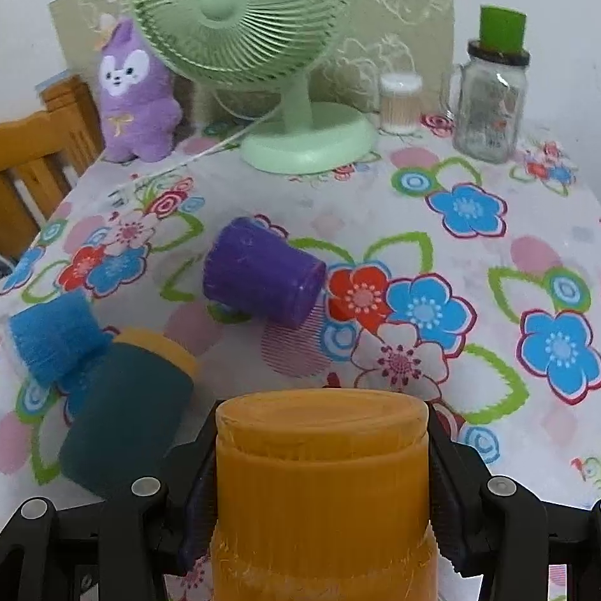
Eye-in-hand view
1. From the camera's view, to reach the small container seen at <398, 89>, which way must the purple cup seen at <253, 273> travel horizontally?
right
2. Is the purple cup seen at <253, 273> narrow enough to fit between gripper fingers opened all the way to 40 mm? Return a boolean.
false
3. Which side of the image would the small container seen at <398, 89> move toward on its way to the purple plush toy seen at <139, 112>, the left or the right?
left
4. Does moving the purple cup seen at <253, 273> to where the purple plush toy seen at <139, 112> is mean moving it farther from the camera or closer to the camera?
farther
